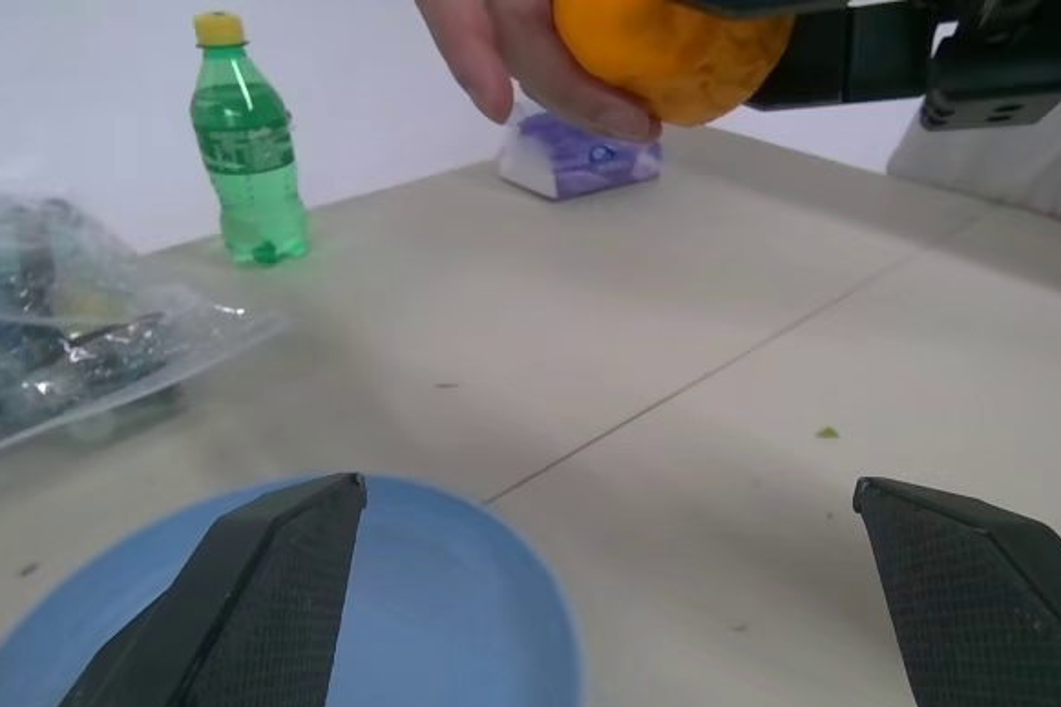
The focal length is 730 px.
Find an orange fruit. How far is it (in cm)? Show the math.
Pixel: (694, 64)
Edge pixels: (567, 47), (768, 75)
Apparent size = √((768 − 567)² + (75 − 47)²) = 203 px
True size ≈ 5.1 cm
Distance = focal length × true size / apparent size = 730 × 5.1 / 203 = 18.3 cm
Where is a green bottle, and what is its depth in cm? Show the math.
Pixel: (240, 114)
Edge pixels: (199, 149), (289, 125)
Apparent size = √((289 − 199)² + (149 − 125)²) = 93 px
True size ≈ 6.3 cm
Distance = focal length × true size / apparent size = 730 × 6.3 / 93 = 49.5 cm
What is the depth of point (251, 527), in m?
0.077
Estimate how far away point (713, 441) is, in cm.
37.0
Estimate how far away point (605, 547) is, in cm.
30.9
